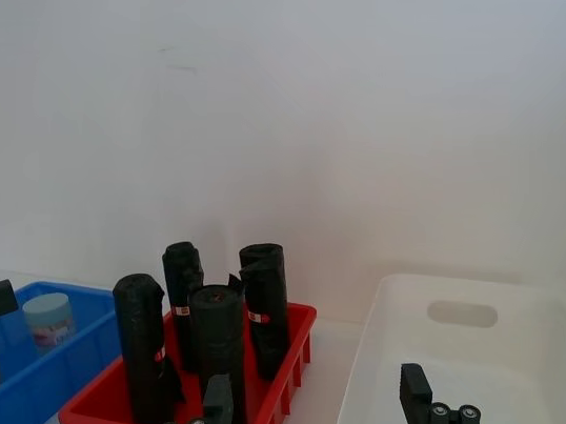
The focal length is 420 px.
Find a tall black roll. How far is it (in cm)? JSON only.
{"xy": [216, 305], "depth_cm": 33.6}
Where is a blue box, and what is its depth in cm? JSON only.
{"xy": [38, 384], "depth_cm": 41.8}
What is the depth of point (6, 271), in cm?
77.7
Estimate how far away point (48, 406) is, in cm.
43.4
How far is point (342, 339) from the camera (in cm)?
57.8
